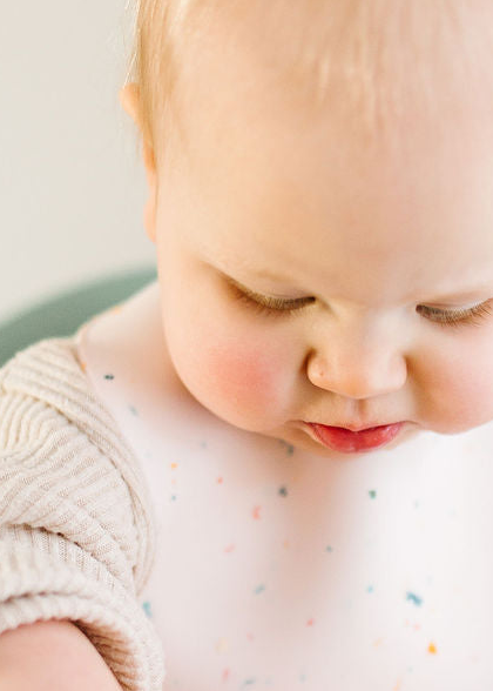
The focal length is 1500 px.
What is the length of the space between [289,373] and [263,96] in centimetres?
11

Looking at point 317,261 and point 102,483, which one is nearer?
point 317,261

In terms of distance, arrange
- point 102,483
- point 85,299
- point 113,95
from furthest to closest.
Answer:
point 113,95
point 85,299
point 102,483

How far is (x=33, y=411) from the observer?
671 millimetres

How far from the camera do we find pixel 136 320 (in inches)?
28.3

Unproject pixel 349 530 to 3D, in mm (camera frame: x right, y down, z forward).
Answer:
(49, 89, 717)

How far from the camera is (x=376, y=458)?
2.36ft

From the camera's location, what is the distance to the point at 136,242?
1.28 m

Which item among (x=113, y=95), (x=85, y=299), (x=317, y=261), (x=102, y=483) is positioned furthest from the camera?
(x=113, y=95)

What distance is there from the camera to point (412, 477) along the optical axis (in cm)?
73

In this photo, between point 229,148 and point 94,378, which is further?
point 94,378

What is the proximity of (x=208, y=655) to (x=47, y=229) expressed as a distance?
0.63 metres

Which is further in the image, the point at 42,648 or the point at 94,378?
the point at 94,378

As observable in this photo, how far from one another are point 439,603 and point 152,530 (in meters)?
0.16

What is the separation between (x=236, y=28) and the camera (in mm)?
522

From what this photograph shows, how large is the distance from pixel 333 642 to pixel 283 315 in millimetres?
224

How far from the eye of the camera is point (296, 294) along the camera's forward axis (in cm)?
54

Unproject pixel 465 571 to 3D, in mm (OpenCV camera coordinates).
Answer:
(110, 113, 741)

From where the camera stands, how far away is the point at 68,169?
4.09ft

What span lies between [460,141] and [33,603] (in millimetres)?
218

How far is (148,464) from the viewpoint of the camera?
0.68 metres

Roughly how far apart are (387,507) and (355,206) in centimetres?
26

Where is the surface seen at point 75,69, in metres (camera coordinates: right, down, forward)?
(-0.13, -0.21, 1.22)
